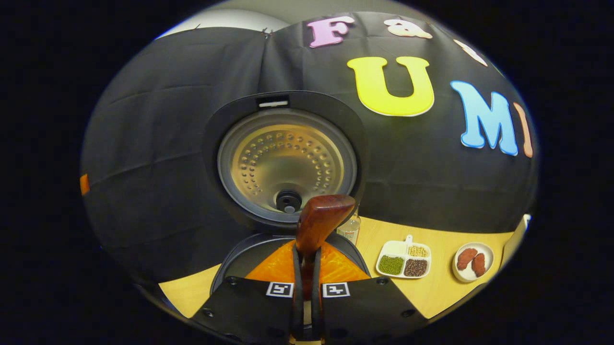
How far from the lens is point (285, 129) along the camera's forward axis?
156 millimetres

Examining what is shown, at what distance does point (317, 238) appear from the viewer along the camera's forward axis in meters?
0.10

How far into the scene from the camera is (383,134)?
0.48 metres

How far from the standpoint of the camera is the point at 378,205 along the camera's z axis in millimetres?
542

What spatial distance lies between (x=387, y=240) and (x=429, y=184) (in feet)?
0.87

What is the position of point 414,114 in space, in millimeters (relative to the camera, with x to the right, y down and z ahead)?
(358, -232, 394)

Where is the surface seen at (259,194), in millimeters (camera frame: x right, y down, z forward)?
(-68, 30, 206)

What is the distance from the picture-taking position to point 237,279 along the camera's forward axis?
0.201ft

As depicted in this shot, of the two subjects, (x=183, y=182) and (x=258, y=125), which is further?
(x=183, y=182)

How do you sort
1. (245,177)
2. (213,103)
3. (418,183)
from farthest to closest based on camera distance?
1. (213,103)
2. (418,183)
3. (245,177)

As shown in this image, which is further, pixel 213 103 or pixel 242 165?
pixel 213 103

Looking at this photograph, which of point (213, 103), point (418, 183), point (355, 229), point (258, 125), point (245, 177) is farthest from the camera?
point (213, 103)

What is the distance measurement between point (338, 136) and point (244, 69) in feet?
2.77

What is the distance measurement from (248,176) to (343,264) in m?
0.16

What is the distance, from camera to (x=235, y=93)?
2.043 feet

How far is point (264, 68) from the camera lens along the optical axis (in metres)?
0.63

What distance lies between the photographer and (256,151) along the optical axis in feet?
0.56

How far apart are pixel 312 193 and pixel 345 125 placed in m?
0.11

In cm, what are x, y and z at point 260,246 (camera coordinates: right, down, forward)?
(-7.4, 12.6, 21.0)

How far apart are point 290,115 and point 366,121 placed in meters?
0.44

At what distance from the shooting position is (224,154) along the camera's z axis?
16.4cm

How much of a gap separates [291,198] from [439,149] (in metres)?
0.52

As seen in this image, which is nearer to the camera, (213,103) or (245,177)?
(245,177)
